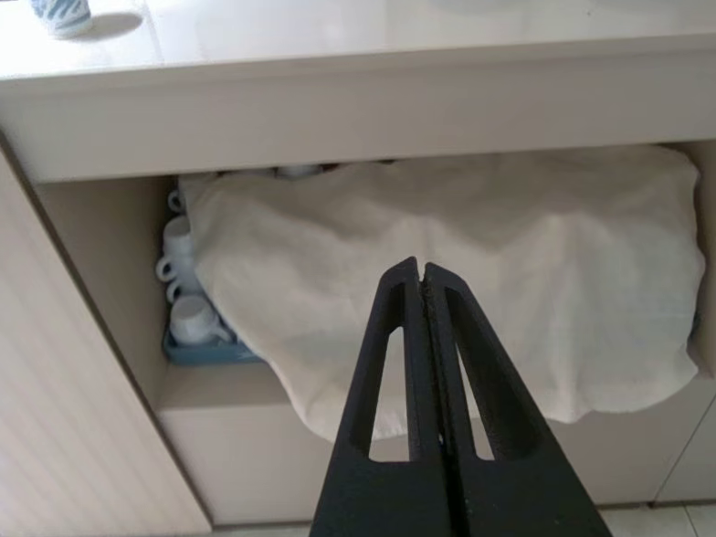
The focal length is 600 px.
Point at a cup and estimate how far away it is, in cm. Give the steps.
Location: (196, 325)
Endpoints: (200, 297), (200, 344)
Apparent size = 344 - 297 = 47 px
Real size ≈ 7.0 cm
Depth = focal length × real size / apparent size = 600 × 7.0 / 47 = 89.4 cm
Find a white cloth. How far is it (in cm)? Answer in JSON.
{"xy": [562, 227], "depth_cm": 77.0}
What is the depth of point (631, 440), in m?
0.94
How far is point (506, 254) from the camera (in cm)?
78.0
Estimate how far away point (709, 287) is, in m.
0.83
